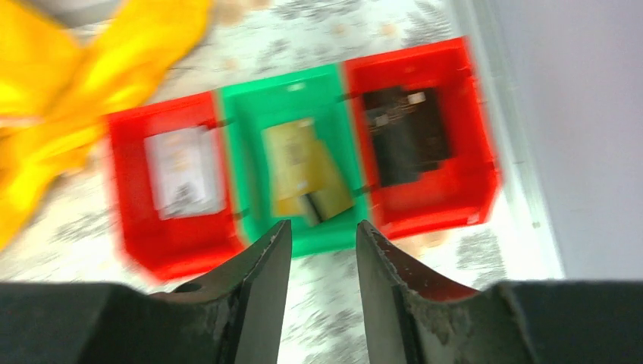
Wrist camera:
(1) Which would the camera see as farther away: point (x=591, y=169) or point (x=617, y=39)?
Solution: Point (x=591, y=169).
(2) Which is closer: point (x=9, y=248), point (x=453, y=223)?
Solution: Point (x=453, y=223).
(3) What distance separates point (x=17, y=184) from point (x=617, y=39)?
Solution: 57.4 cm.
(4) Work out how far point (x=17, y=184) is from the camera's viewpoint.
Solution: 35.3 cm.
